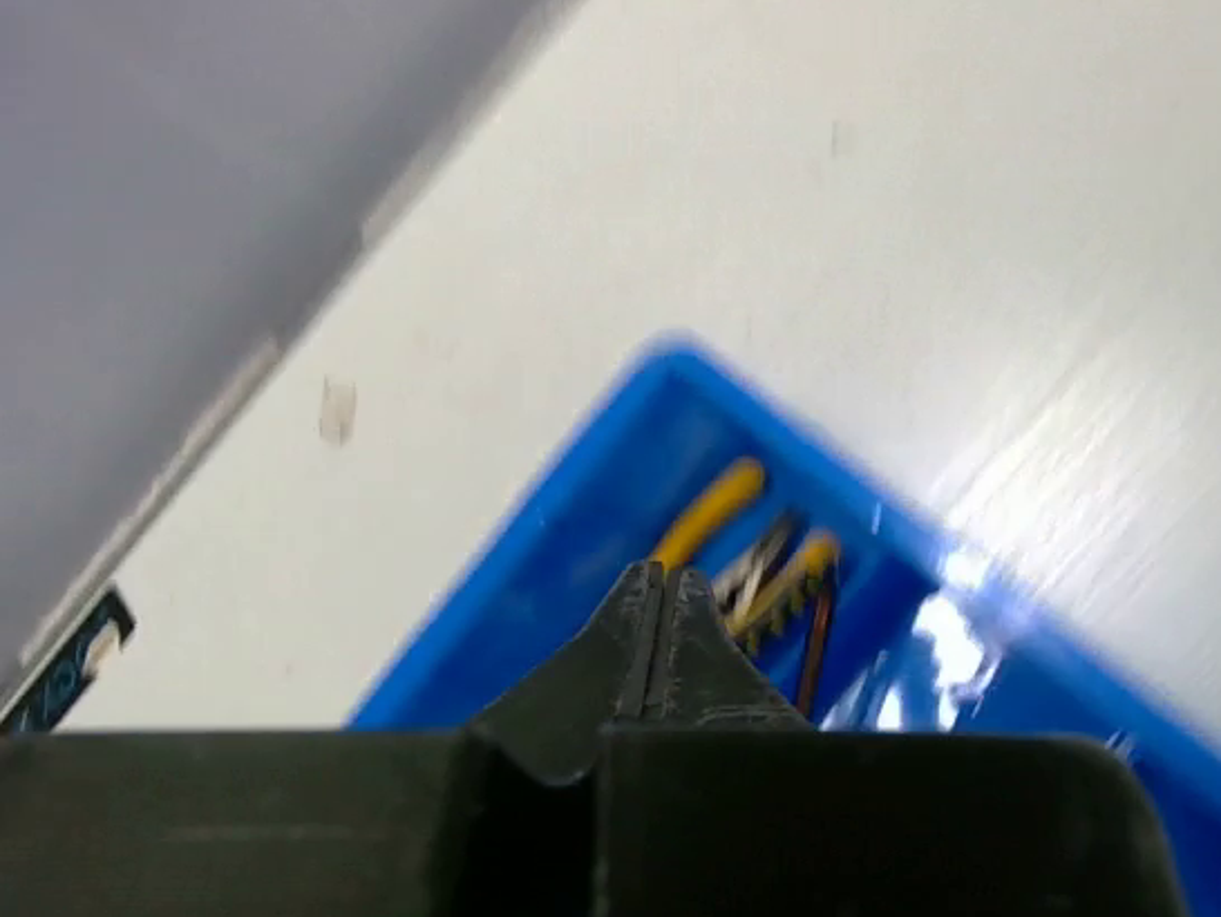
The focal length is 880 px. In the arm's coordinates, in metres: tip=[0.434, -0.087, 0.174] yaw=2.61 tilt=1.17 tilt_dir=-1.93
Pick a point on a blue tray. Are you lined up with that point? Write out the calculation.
Blue tray: at (942, 647)
Going straight down, the gripper lands at: (876, 653)
Gap right in the image ≈ 0.022 m
Gap up in the image ≈ 0.002 m
Image right, in the arm's axes = (cos(yaw), sin(yaw)) = (cos(2.61), sin(2.61)) = (-0.862, 0.507)
Image up, in the arm's axes = (-sin(yaw), cos(yaw)) = (-0.507, -0.862)
Move = gap right × image right + gap up × image up = 0.022 × (-0.862, 0.507) + 0.002 × (-0.507, -0.862) = (-0.020, 0.009) m
New position = tip + move = (0.434, -0.087) + (-0.020, 0.009) = (0.414, -0.078) m
Length of the move = √((-0.020)² + 0.009²) = 0.022 m
Lined up (within 0.02 m)? 0.022 ≥ 0.02, so no
